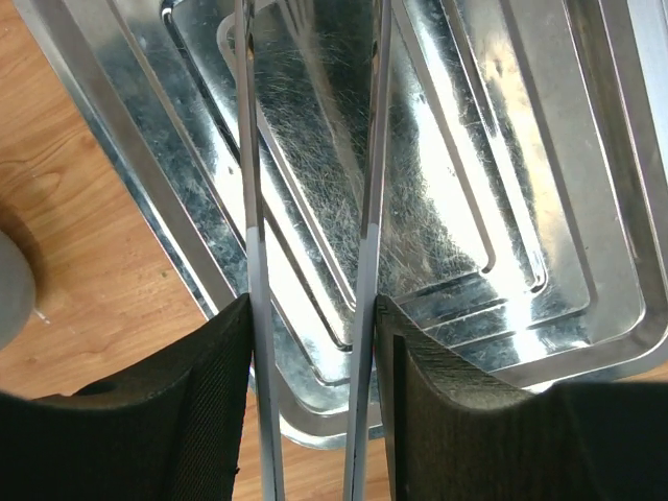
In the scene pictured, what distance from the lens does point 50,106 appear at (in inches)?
9.95

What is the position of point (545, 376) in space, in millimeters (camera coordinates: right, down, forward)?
(127, 76, 269)

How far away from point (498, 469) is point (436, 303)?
0.726 ft

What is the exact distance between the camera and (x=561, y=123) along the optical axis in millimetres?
219

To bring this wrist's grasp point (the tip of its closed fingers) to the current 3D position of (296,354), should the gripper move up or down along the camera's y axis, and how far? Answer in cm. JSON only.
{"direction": "down", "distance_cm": 4.9}

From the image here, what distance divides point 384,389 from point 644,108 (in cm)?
18.4

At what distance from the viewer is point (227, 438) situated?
111mm

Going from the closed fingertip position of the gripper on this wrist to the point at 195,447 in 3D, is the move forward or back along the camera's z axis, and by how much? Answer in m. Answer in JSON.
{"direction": "back", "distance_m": 0.064}

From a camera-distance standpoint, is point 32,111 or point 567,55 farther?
point 32,111

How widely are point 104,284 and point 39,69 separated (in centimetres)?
13.3

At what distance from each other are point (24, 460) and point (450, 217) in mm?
226

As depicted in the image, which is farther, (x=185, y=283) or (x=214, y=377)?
(x=185, y=283)

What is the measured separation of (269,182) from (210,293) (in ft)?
0.27

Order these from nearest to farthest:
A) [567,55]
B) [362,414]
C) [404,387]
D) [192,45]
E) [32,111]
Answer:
[404,387], [362,414], [567,55], [192,45], [32,111]

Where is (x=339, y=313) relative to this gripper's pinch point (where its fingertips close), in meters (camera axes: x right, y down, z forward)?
(0.010, 0.020, 0.129)

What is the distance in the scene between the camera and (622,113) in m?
0.21

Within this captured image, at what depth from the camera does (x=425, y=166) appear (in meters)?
0.24

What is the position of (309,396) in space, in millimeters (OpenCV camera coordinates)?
(-17, 99, 305)

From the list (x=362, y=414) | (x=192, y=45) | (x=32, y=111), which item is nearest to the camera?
(x=362, y=414)

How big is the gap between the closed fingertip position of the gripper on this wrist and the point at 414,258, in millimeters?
121

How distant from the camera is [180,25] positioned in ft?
0.74

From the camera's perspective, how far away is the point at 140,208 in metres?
0.26

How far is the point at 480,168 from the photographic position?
0.764 feet

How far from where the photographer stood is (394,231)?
0.25 meters

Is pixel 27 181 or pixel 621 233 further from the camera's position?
pixel 27 181

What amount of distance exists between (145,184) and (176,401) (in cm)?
20.6

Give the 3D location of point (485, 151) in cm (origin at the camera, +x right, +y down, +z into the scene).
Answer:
(7.8, -5.1, 22.9)
